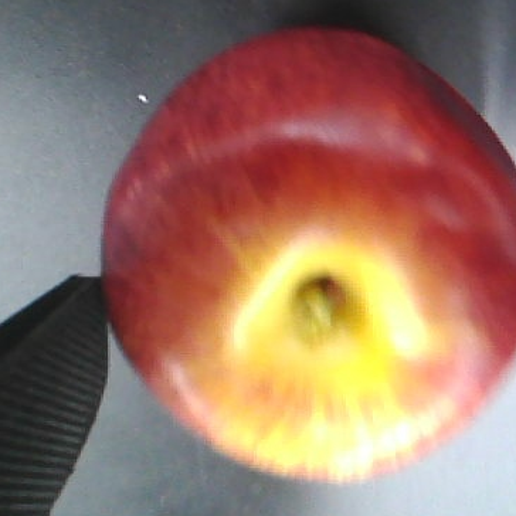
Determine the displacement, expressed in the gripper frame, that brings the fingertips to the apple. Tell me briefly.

6 millimeters left, 20 millimeters up and 7 millimeters back, gripper frame.

